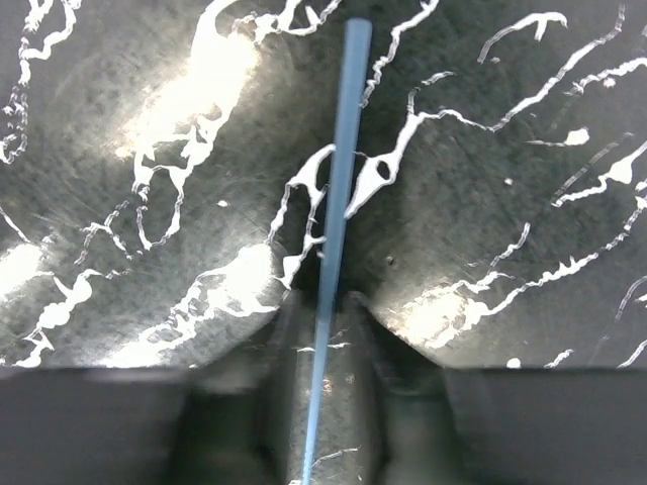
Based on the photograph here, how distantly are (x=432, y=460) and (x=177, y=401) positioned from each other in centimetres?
2.2

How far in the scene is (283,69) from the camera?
12.6cm

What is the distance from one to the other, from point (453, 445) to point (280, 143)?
11.8 cm

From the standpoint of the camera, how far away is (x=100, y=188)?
0.139 metres

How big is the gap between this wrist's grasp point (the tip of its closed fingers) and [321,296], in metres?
0.001

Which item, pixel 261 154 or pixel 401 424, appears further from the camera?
pixel 261 154

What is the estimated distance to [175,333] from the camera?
15.7 centimetres

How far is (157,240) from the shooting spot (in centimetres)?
14.5

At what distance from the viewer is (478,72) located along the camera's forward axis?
126mm

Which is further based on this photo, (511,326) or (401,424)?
(511,326)

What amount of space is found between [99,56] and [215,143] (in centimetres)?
4.4

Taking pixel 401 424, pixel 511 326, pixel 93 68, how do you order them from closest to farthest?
pixel 401 424, pixel 93 68, pixel 511 326

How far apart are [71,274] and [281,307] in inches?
3.46

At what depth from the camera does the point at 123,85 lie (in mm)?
128

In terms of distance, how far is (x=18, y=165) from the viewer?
0.447 feet

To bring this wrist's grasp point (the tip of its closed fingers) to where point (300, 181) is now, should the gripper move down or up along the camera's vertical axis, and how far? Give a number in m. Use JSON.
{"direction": "up", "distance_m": 0.042}

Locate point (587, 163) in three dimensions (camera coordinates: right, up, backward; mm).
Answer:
(89, 29, -135)

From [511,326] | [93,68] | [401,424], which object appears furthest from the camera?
[511,326]

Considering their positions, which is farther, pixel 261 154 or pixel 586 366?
pixel 586 366

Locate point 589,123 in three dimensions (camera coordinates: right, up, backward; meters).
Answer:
(0.087, 0.041, -0.130)

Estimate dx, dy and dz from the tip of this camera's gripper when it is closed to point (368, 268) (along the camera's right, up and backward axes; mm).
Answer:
(17, 11, 2)

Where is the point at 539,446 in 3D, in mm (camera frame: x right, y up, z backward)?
(16, -15, -30)

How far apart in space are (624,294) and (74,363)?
0.726 ft

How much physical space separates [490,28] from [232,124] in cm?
8.7

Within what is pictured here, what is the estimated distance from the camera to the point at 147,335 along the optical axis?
15.8cm

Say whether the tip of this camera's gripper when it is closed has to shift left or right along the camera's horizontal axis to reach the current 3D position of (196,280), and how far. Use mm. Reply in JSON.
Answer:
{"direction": "left", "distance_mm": 48}

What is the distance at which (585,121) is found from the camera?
0.130 metres
